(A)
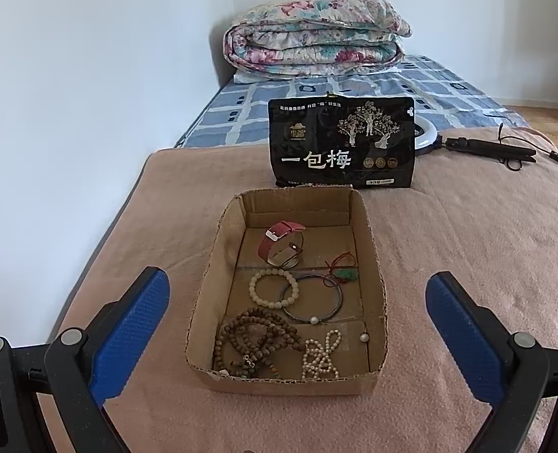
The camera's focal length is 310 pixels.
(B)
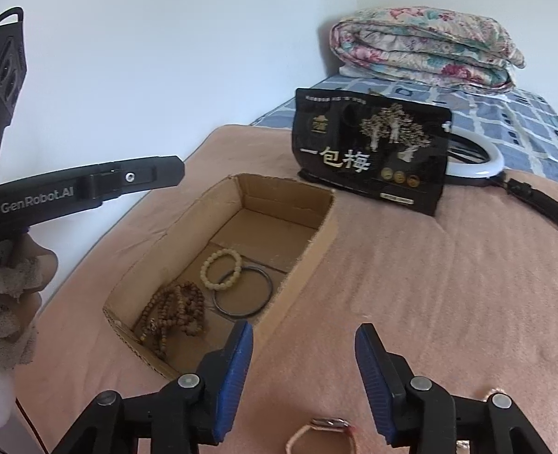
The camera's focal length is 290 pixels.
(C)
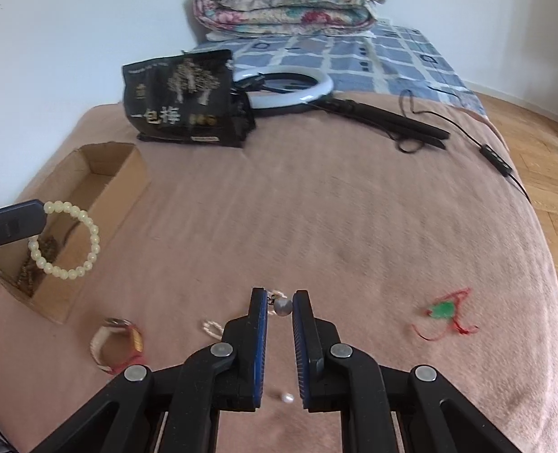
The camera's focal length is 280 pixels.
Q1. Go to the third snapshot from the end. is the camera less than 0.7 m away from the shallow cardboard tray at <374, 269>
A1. Yes.

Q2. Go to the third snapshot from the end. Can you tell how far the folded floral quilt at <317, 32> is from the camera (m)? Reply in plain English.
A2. Roughly 1.019 m from the viewpoint.

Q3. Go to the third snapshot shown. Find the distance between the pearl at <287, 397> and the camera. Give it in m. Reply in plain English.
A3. That's 0.197 m.

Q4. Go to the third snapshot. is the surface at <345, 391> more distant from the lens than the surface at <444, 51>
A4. No.

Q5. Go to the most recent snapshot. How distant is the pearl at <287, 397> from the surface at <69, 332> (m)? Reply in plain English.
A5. It comes to 0.253 m.

